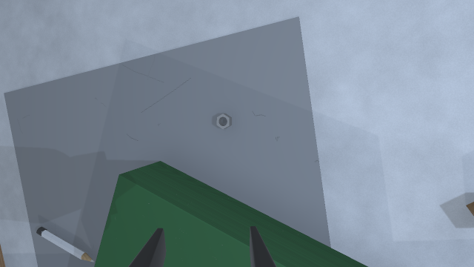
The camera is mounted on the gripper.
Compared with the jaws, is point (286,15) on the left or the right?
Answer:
Point (286,15)? right.
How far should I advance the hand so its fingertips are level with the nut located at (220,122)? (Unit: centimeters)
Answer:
Still 17.5 centimeters.
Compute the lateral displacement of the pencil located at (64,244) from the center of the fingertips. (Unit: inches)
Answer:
Something like 7.8 inches left.
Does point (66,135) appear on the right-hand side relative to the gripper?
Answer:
No.
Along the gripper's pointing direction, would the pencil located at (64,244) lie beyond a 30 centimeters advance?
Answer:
No.
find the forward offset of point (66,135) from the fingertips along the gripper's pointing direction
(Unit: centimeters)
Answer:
About 24.8 centimeters.
